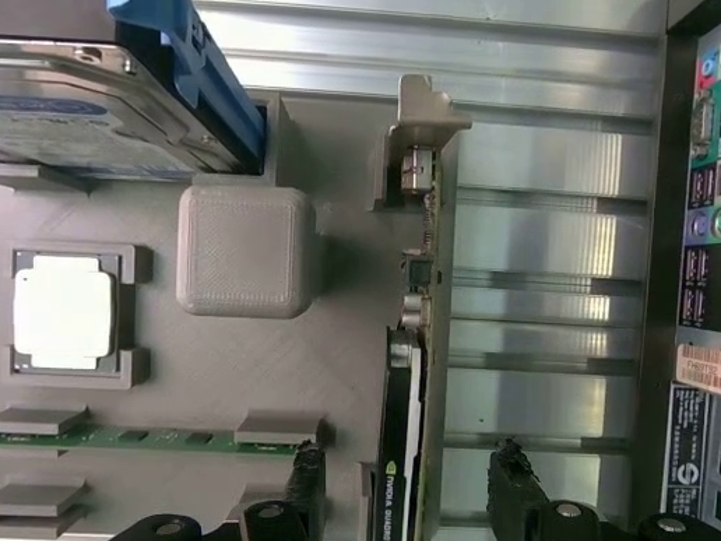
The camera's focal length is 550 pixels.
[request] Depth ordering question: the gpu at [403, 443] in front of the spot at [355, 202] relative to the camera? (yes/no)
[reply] Yes.
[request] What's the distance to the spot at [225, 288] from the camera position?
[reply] The camera is separated from the spot at [225, 288] by 0.120 metres.
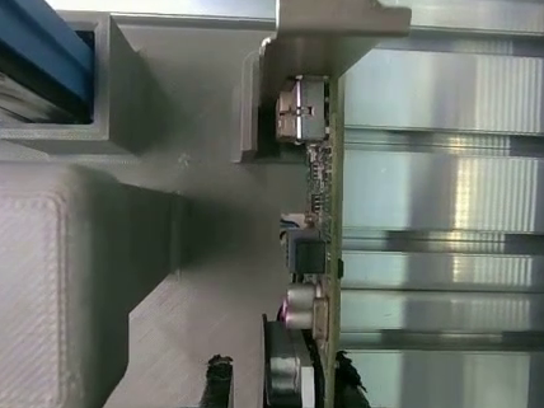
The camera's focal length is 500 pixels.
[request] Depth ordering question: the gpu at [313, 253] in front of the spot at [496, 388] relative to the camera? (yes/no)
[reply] Yes.
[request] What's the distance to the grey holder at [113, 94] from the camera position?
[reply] The camera is separated from the grey holder at [113, 94] by 0.154 metres.
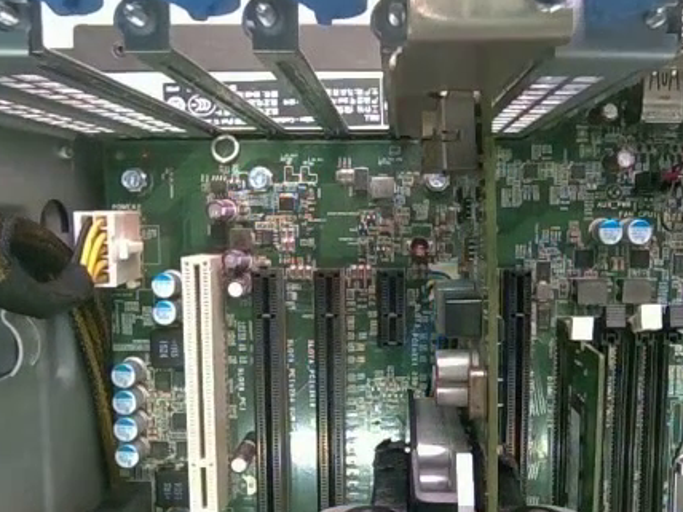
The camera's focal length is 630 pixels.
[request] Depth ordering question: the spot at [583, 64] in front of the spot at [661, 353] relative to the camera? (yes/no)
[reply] Yes.
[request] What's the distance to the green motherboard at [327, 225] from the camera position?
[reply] The camera is separated from the green motherboard at [327, 225] by 0.210 metres.
